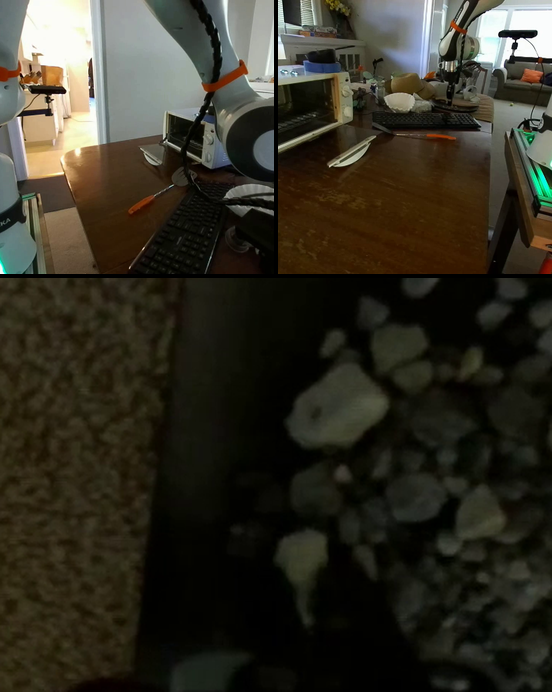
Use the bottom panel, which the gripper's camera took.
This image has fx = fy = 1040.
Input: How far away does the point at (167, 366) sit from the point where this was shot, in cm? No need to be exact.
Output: 17
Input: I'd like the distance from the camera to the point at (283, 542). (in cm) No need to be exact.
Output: 17
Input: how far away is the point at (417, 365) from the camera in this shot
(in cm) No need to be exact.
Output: 17
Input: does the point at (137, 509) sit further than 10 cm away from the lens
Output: yes
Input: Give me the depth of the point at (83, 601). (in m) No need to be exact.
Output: 0.18
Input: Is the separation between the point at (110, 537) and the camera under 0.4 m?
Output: yes
